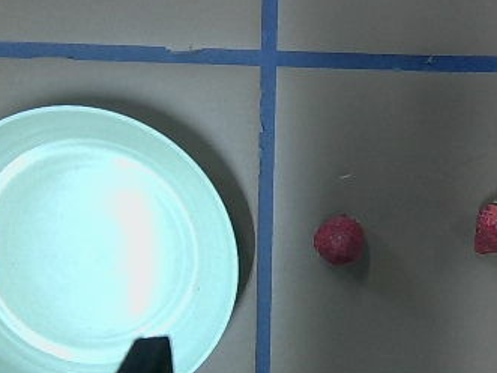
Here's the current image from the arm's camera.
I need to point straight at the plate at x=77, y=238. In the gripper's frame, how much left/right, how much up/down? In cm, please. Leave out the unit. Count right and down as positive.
[-18.1, 5.6]

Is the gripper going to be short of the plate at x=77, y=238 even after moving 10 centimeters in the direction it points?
yes

